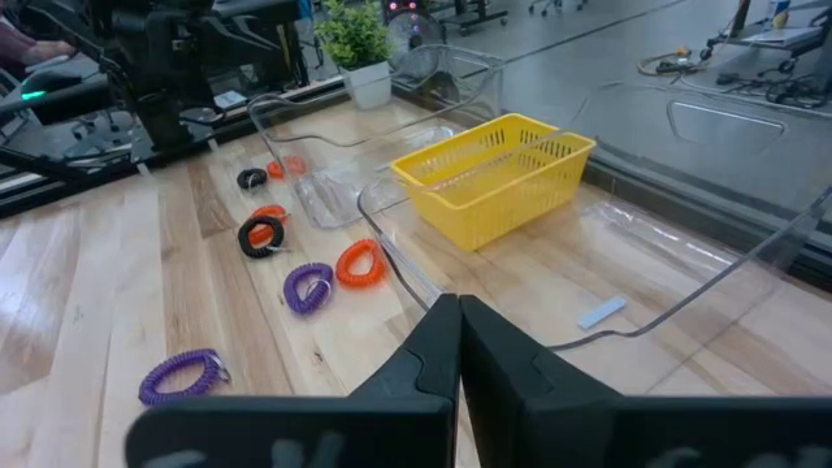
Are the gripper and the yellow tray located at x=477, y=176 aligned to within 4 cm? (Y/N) N.
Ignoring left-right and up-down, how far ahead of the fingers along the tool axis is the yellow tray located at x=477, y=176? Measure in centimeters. 34.0 cm.
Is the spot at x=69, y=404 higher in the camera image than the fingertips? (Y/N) N.
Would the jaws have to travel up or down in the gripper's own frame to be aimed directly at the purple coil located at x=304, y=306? Down.
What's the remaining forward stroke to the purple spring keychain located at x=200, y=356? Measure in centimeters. 16.5 cm.
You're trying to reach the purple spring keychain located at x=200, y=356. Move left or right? Left.
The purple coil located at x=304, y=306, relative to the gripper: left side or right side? Left.
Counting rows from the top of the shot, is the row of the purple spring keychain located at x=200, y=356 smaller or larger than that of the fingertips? Larger.
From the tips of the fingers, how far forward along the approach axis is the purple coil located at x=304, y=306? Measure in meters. 0.198 m.
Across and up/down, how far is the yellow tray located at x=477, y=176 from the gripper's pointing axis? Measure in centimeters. 5.2 cm to the right and 4.1 cm down.
